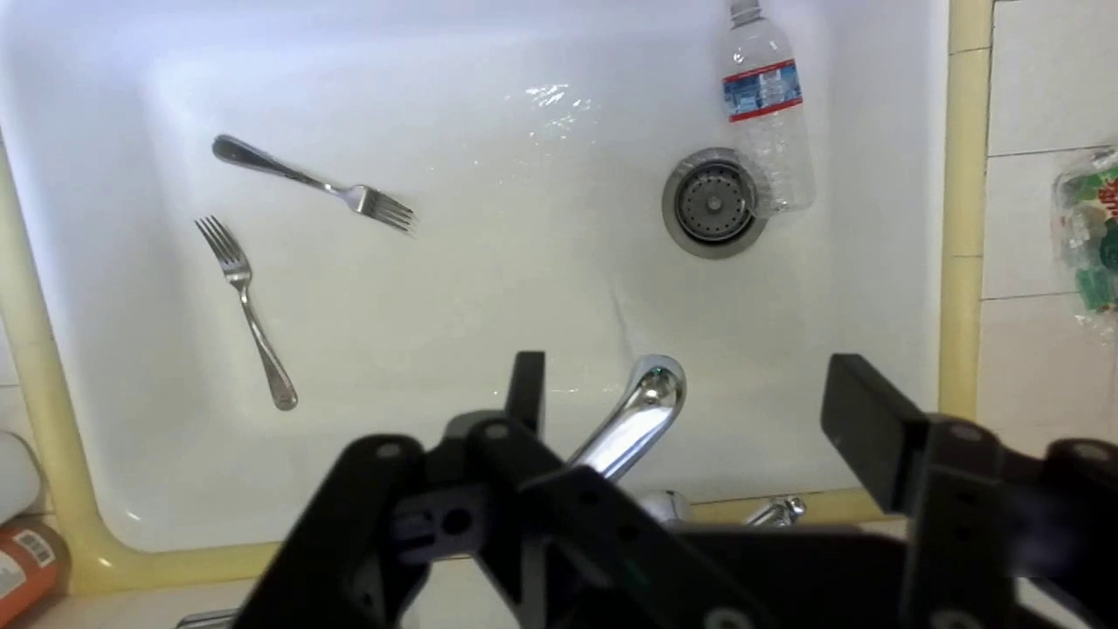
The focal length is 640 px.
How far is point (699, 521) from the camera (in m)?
0.541
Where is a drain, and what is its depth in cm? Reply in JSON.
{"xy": [712, 195], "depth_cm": 65.2}
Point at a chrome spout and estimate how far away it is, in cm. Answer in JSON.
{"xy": [642, 416], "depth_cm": 31.0}
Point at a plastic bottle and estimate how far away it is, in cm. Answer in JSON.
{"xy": [762, 93], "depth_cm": 58.0}
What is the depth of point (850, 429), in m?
0.152
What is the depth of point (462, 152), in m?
0.635
